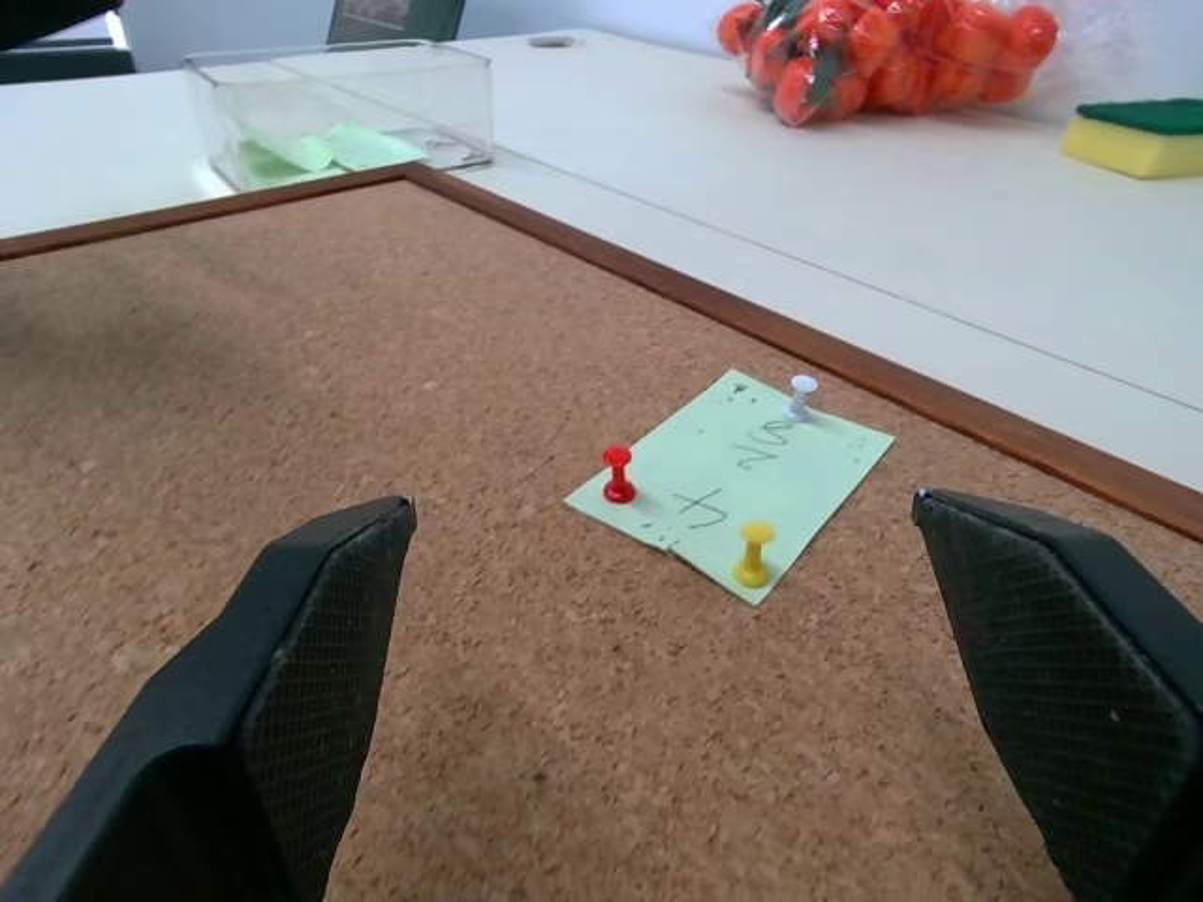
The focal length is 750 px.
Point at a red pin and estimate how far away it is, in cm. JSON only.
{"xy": [617, 474], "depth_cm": 16.8}
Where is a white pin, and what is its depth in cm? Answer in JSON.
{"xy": [801, 395], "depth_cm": 19.8}
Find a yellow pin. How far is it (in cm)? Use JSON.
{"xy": [752, 553], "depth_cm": 14.9}
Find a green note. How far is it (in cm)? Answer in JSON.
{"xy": [734, 476], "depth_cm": 18.0}
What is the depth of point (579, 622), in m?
0.14
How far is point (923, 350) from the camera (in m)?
0.27
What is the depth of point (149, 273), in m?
0.27
